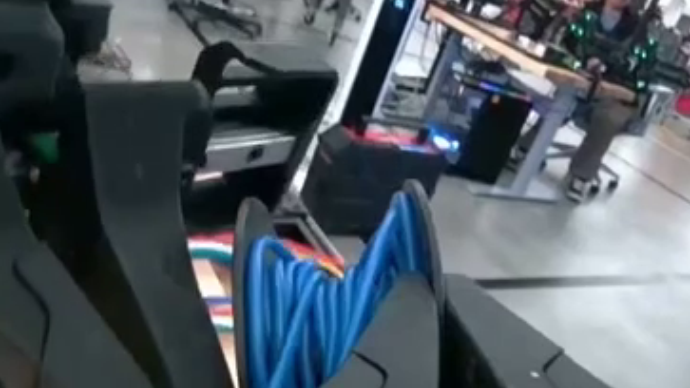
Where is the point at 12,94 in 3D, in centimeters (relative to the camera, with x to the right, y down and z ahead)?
(-6.1, -1.8, 11.4)

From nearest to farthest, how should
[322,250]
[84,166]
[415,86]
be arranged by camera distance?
[84,166], [322,250], [415,86]

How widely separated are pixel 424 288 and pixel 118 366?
4.9 cm

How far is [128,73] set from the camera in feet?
9.679

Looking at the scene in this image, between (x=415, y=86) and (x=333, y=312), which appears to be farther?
(x=415, y=86)

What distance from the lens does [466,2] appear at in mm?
3543

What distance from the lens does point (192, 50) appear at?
350.9 cm

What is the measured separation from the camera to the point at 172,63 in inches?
126.57

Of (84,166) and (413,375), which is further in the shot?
(84,166)

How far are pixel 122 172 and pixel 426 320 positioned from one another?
64 millimetres

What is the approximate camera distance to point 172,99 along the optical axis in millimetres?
128

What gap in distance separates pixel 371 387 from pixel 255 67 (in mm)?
109

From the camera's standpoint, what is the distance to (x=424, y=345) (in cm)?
7.5

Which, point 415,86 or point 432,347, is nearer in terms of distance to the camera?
point 432,347

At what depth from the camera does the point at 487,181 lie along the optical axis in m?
3.313

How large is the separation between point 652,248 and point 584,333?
52.24 inches

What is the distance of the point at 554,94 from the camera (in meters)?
3.062

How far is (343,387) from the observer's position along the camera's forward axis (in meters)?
0.065

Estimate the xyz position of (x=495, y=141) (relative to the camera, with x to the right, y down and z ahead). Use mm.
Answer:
(799, -278, 3225)

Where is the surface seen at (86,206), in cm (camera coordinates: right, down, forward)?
(-4.5, 0.2, 10.9)

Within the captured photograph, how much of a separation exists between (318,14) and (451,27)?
192.4 cm

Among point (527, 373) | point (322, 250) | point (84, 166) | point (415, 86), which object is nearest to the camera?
point (527, 373)

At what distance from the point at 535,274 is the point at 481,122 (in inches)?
37.30
